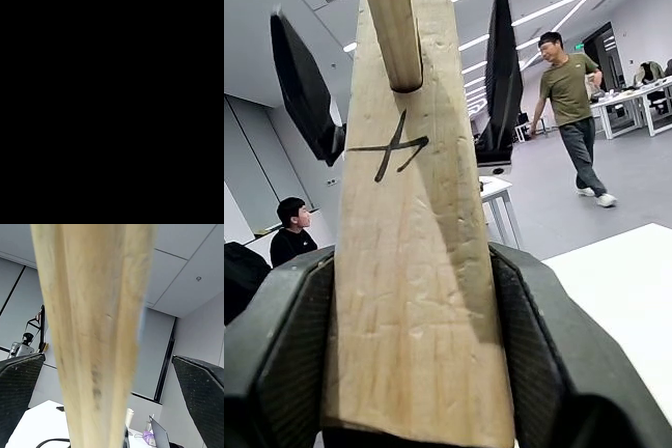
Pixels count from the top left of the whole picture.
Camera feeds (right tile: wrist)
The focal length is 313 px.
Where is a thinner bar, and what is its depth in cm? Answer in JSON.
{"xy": [391, 22], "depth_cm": 8.7}
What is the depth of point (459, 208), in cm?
8.5
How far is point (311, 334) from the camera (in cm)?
7.0
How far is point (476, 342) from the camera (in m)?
0.071
